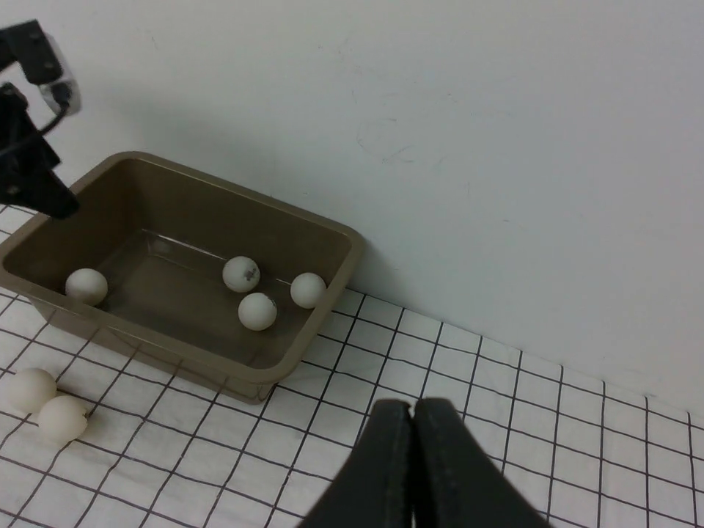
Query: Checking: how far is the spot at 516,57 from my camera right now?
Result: 0.546 m from the camera.
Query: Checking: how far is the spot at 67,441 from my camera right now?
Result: 0.614 m from the camera.
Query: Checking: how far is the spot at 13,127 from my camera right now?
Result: 0.539 m from the camera.
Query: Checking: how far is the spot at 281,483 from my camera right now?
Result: 0.608 m from the camera.
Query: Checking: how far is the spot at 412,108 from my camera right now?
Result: 0.614 m from the camera.
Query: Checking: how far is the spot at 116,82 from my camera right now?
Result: 0.738 m from the camera.
